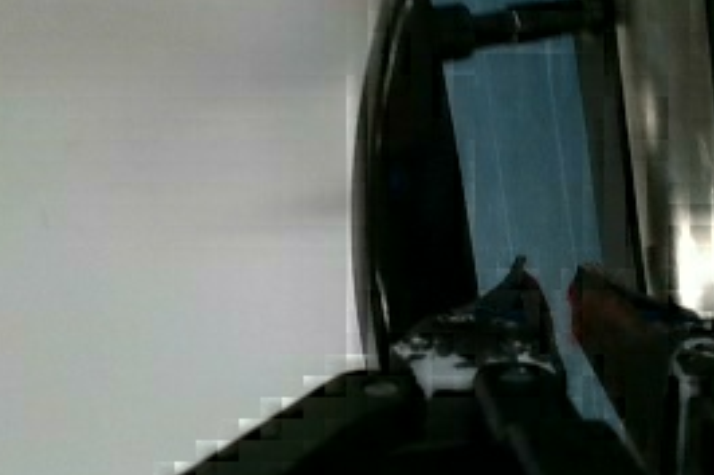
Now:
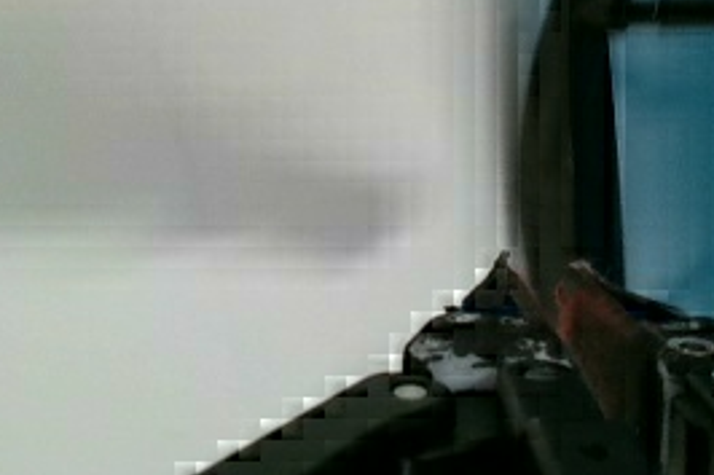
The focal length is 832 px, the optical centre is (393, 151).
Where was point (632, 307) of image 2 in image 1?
on the gripper
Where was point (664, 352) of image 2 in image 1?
on the gripper
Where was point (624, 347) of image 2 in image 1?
on the gripper
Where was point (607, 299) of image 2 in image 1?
on the gripper
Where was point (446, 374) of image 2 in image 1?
on the gripper
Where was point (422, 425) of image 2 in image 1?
on the gripper
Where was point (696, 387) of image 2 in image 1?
on the gripper
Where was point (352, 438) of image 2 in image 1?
on the gripper
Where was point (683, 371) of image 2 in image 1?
on the gripper
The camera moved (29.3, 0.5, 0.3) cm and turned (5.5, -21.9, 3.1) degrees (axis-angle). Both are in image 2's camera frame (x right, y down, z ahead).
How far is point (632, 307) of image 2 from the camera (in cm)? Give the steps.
In image 1: it moves with the camera, so can't triangulate
Estimated depth ≈ 15.0 cm
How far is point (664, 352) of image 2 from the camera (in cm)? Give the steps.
In image 1: it moves with the camera, so can't triangulate
Estimated depth ≈ 12.9 cm
